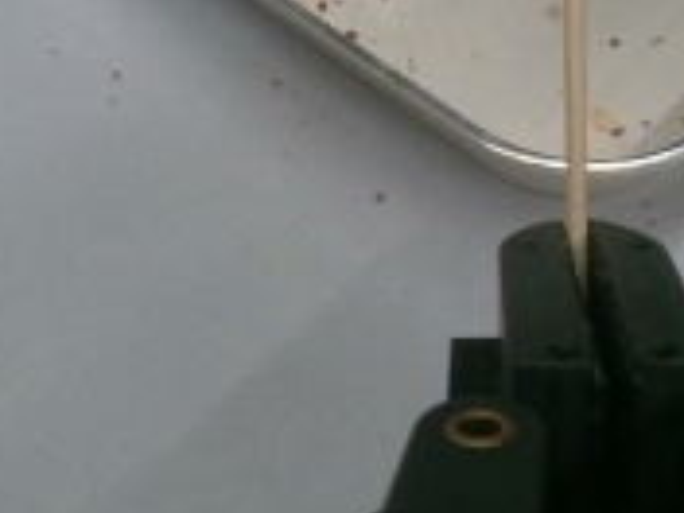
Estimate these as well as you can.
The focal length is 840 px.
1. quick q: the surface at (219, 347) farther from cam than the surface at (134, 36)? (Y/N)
N.
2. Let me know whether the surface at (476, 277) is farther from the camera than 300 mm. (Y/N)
N.
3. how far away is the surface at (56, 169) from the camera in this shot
It's 160 mm away.
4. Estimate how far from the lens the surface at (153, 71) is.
About 169 mm.
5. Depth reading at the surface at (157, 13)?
Roughly 176 mm from the viewpoint.
